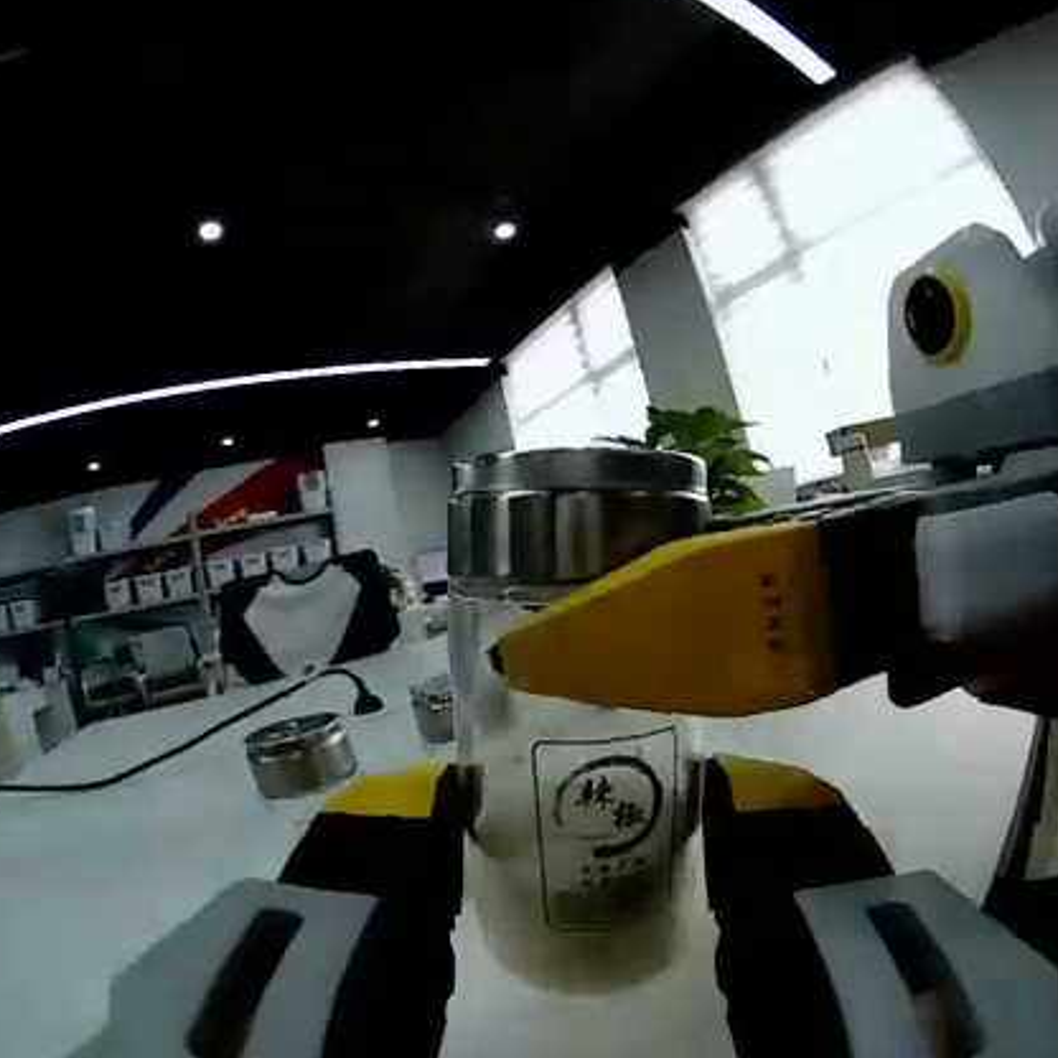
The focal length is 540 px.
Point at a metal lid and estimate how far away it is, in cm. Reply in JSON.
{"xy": [537, 517], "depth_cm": 8.7}
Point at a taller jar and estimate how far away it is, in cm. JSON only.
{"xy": [583, 860], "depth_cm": 8.1}
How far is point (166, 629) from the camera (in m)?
3.317
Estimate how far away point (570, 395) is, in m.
3.892
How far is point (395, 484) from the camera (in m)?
5.231
